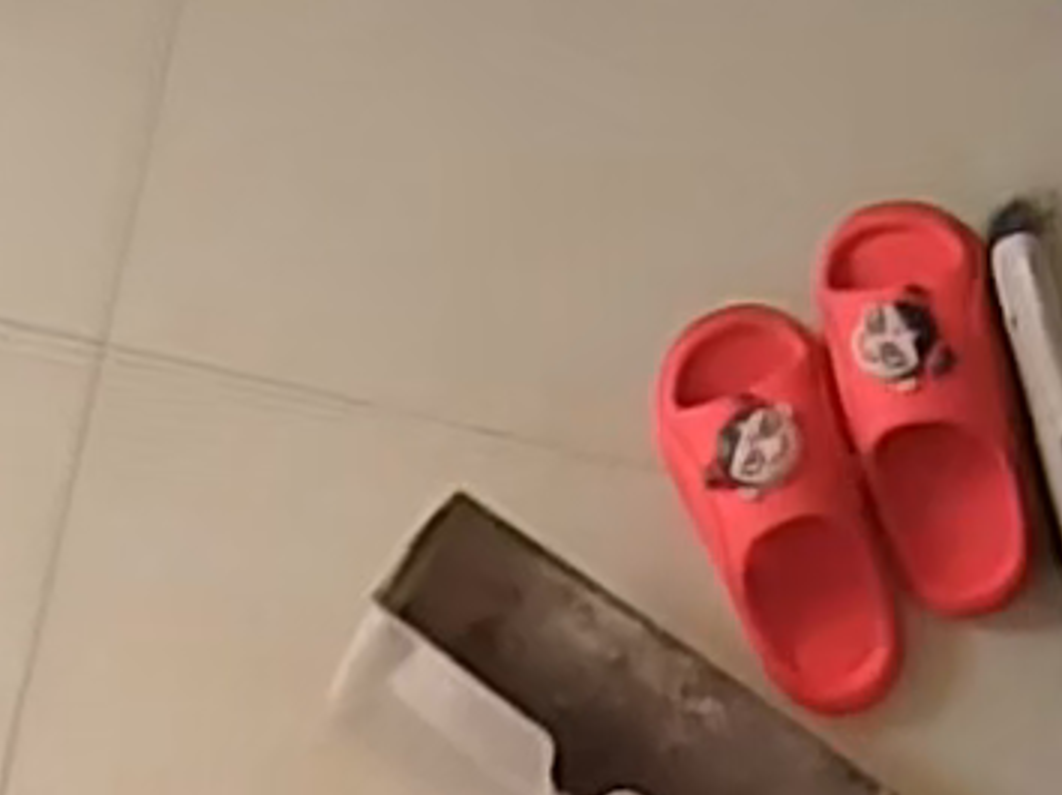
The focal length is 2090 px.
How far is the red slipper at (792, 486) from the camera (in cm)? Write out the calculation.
Edge pixels: (714, 310), (838, 717)
Actual size across the line of sight ≈ 24.8 cm
Size in pixels = √((838 − 714)² + (717 − 310)²) = 425 px
Depth = focal length × actual size / size in pixels = 2090 × 24.8 / 425 = 122.0 cm
